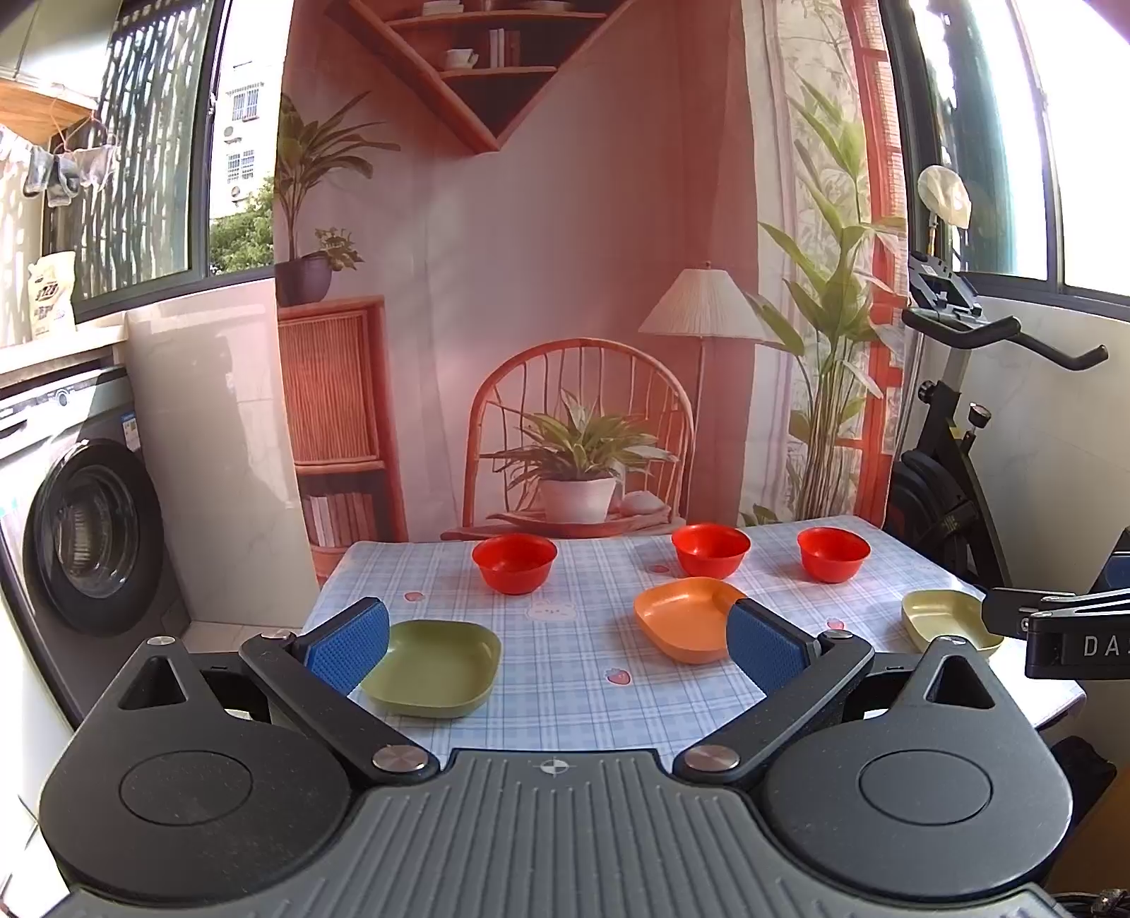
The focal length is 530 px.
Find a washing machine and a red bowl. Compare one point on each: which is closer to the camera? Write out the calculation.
Washing machine: pixel (107, 527), depth ~ 100.0 cm
Red bowl: pixel (523, 553), depth ~ 72.0 cm
Compare the depths: 72.0 < 100.0
Closer to the camera: red bowl
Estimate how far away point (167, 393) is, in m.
1.10
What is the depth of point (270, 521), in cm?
124.1
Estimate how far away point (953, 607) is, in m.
0.53
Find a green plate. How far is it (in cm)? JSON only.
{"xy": [437, 671], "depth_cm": 51.1}
